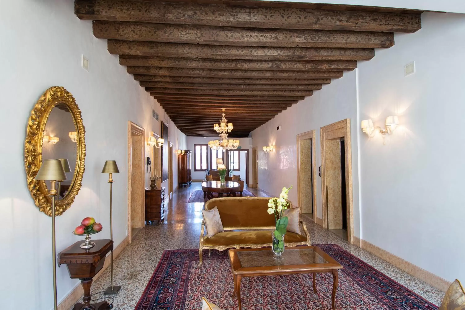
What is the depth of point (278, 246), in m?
2.727
